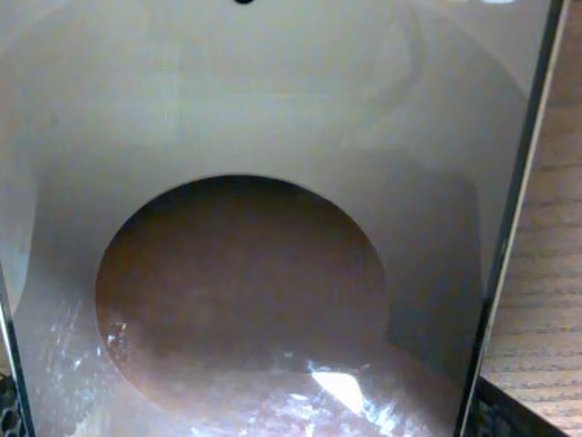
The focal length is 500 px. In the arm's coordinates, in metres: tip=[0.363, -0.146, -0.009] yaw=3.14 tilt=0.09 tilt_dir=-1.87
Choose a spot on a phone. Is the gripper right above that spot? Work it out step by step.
Phone: pixel (250, 116)
Where the gripper would land: (227, 408)
Error right in the picture ≈ 0.003 m
Error up in the picture ≈ 0.055 m
Picture right, in the arm's axes = (cos(yaw), sin(yaw)) = (cos(3.14), sin(3.14)) = (-1.000, 0.002)
Picture up, in the arm's axes = (-sin(yaw), cos(yaw)) = (-0.002, -1.000)
Move = error right × picture right + error up × picture up = 0.003 × (-1.000, 0.002) + 0.055 × (-0.002, -1.000) = (-0.003, -0.055) m
Target = tip + move = (0.363, -0.146) + (-0.003, -0.055) = (0.360, -0.201) m
Distance to move = √((-0.003)² + (-0.055)²) = 0.055 m
Lined up (within 0.02 m)? 0.055 ≥ 0.02, so no
